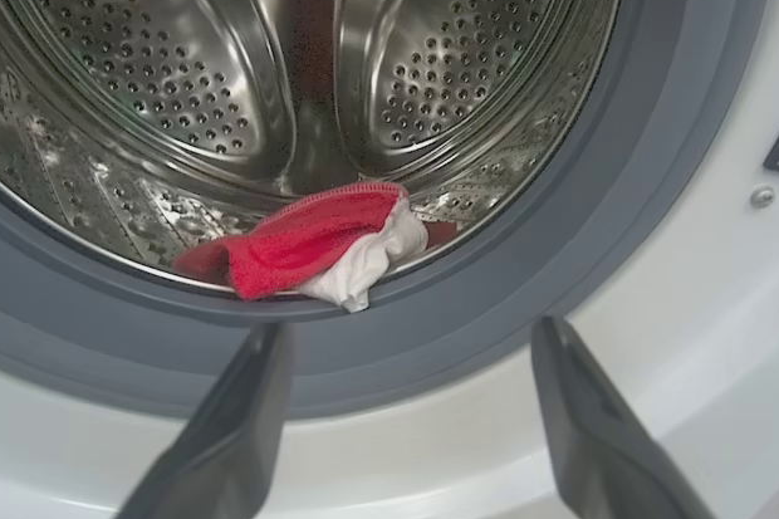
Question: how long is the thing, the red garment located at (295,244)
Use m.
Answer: Around 0.103m long.

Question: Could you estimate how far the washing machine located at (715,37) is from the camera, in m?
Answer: It's roughly 0.189m from the lens.

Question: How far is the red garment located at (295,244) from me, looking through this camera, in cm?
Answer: Somewhere near 30.5cm.

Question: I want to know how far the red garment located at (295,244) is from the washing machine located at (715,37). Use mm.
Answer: Roughly 200mm.

